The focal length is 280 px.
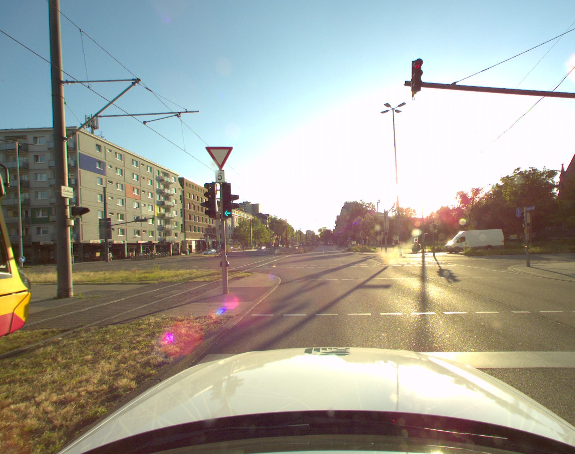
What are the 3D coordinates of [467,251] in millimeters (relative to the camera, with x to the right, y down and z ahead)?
(17552, 2321, 24820)

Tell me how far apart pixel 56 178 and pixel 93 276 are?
756 centimetres

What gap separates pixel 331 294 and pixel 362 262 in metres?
13.1

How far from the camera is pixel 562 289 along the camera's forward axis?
7.46 metres

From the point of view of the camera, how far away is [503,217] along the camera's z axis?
49922 mm

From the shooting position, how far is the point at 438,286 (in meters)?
8.84

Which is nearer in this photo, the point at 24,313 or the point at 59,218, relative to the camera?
the point at 24,313

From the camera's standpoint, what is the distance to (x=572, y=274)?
34.1 feet

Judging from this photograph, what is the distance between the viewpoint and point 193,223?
84.2 meters

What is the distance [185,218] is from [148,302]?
74870 millimetres

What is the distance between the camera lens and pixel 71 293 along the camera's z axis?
32.5 feet

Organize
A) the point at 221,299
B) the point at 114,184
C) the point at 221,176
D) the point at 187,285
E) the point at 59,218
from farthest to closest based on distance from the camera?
the point at 114,184, the point at 187,285, the point at 59,218, the point at 221,176, the point at 221,299

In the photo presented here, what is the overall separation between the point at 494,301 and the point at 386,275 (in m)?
5.95

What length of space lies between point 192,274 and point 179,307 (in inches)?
359

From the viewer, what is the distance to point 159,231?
224 feet

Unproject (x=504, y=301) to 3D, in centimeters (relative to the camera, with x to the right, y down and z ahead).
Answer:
(539, 183, 615)

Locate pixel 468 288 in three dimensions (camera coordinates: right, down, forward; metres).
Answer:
(5.77, 1.94, 8.08)

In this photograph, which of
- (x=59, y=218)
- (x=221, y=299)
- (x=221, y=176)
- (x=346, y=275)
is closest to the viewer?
(x=221, y=299)

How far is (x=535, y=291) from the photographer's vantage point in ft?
24.0

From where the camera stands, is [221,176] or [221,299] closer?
[221,299]

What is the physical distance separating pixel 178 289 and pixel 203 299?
3054 mm

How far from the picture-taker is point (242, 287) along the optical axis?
1018 centimetres
